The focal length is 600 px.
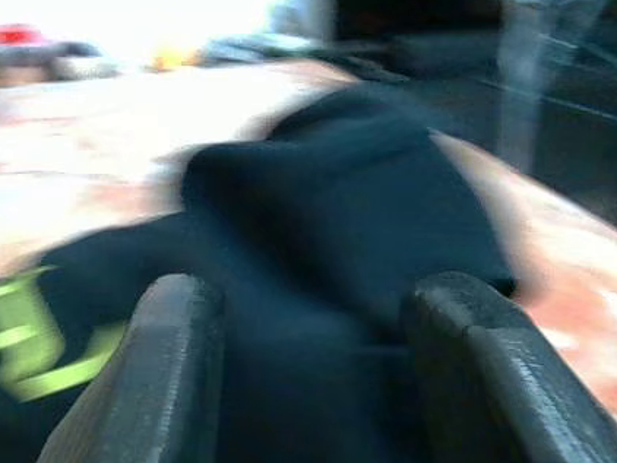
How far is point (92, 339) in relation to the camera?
211mm

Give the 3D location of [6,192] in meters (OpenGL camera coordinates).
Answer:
(-0.240, 0.032, -0.454)

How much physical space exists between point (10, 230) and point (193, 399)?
1.268ft

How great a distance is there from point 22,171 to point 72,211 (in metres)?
0.104

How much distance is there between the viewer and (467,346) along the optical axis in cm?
7.3

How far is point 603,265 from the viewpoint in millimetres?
363

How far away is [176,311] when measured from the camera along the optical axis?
0.079m

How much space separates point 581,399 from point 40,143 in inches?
22.74

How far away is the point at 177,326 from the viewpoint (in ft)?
0.246

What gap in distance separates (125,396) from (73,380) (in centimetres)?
15.5

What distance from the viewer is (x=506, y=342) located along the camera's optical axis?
71 mm

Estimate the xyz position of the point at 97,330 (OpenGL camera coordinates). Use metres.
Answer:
(-0.080, -0.037, -0.215)

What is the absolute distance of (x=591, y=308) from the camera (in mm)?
321

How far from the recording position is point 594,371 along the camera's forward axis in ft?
0.904

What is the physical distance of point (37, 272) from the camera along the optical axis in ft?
0.812

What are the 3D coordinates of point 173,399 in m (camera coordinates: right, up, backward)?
(-0.015, -0.018, -0.061)

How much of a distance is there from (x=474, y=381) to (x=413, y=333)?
0.029 meters

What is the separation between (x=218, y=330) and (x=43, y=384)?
0.148 metres
